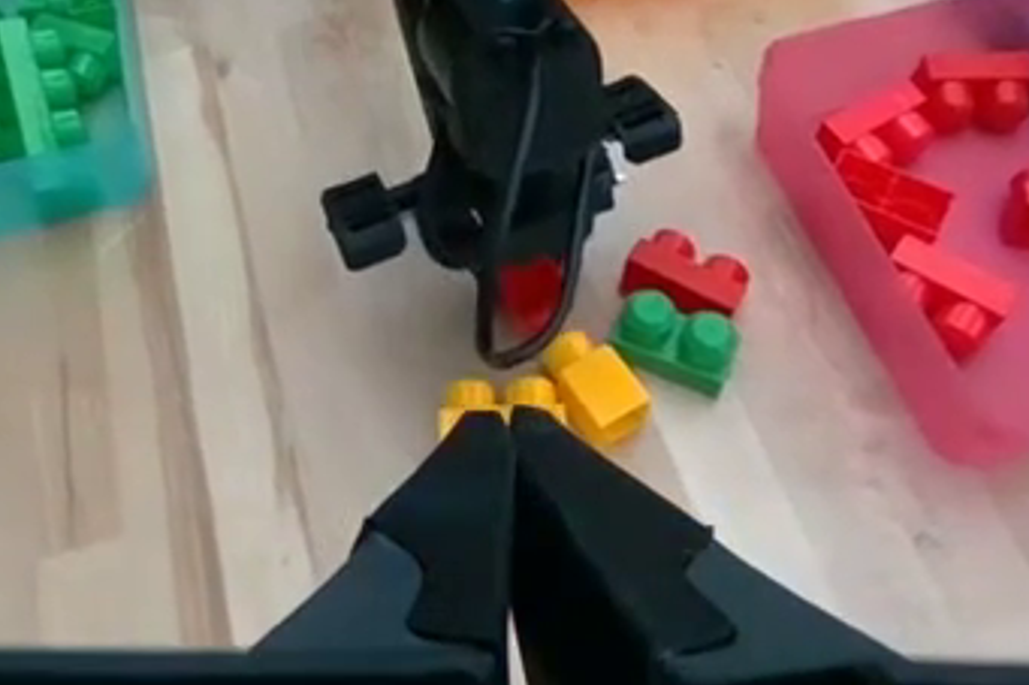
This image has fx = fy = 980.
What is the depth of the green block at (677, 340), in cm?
48.6
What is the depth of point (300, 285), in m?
0.573
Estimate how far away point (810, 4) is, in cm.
65.7
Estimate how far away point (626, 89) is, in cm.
49.8
